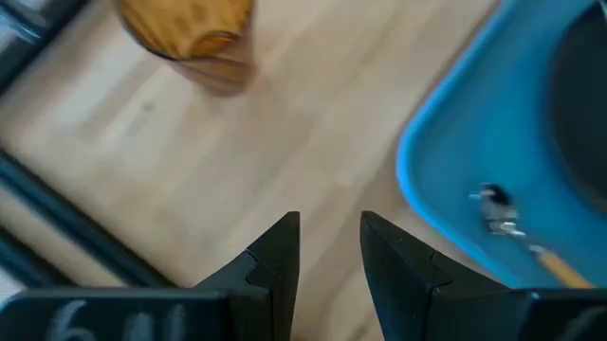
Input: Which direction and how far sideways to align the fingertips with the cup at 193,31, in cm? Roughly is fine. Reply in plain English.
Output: 12 centimeters to the left, approximately.
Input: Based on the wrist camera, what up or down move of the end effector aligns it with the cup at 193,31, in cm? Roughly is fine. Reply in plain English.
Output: Should be 8 centimeters up.
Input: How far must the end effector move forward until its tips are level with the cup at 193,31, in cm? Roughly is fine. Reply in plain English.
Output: That'd be 22 centimeters.
